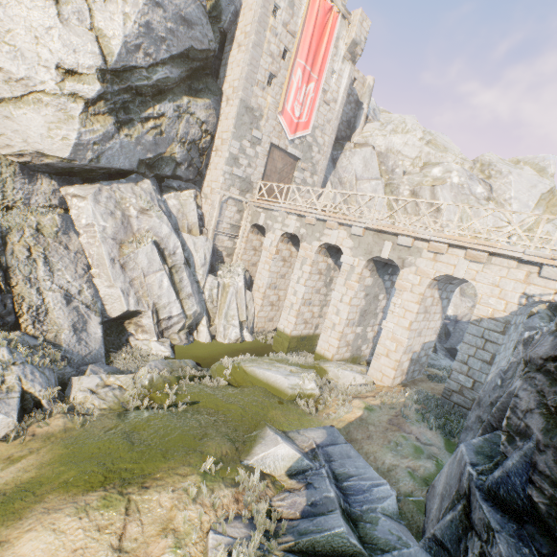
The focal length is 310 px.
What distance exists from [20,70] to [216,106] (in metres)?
9.79

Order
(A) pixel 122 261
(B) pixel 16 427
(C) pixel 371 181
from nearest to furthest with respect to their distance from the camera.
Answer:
(B) pixel 16 427
(A) pixel 122 261
(C) pixel 371 181

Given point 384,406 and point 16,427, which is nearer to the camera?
point 16,427

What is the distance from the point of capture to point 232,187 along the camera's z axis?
1958 centimetres

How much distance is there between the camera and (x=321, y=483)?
692 cm

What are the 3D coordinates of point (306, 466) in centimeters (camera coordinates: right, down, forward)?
(69, 469, 752)

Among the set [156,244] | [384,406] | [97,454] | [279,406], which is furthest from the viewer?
[156,244]

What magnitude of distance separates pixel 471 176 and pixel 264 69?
71.8 feet

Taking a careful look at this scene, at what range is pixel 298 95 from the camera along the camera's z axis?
20700mm

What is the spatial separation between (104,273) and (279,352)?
381 inches

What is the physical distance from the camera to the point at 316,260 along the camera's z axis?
16.8m

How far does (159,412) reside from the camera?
9.10 meters

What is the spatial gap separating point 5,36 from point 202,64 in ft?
30.7

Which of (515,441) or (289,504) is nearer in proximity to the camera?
(515,441)

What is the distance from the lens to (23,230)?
1189 cm

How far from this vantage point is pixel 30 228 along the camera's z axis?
12116 mm

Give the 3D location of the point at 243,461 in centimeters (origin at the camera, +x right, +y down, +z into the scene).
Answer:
(-87, 448, 736)

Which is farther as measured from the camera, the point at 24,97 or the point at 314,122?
the point at 314,122

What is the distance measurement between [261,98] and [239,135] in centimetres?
276

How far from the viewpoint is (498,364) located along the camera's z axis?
1188 centimetres

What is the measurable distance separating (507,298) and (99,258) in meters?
16.1

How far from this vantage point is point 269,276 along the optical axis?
19054 mm

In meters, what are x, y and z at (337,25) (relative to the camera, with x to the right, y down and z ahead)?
(4.04, -17.23, 21.45)
